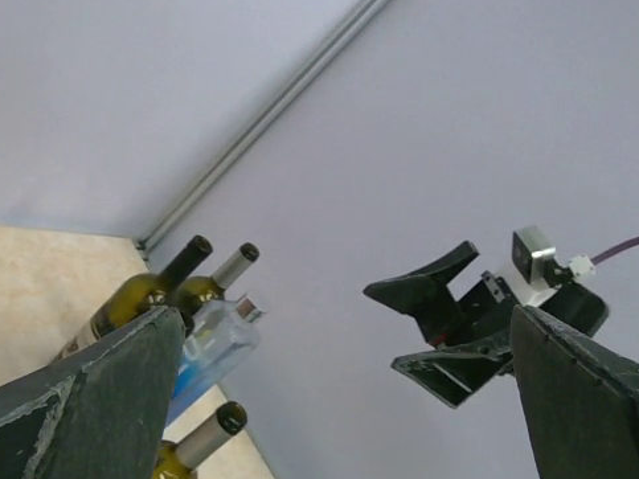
Checking: how far is the spot at pixel [255, 434] from my camera right now?
Answer: 105.0 centimetres
Which of the spot at pixel [103, 49] and the spot at pixel [258, 405] is at the greater distance from the camera?
Answer: The spot at pixel [258, 405]
So how far away from us is the spot at pixel [271, 60] in this picture?
Answer: 100.8 centimetres
What depth does the camera see the spot at pixel [127, 200] at?
Answer: 106.4 centimetres
Need depth of the spot at pixel [343, 4] from the camera.
Answer: 101.0 centimetres
Work out how far the spot at pixel [420, 319] is from the camera's viewpoint.
Answer: 58.7 centimetres
How much is the distance from the spot at pixel [420, 319] to the spot at pixel [258, 405]?
Answer: 56.8 centimetres
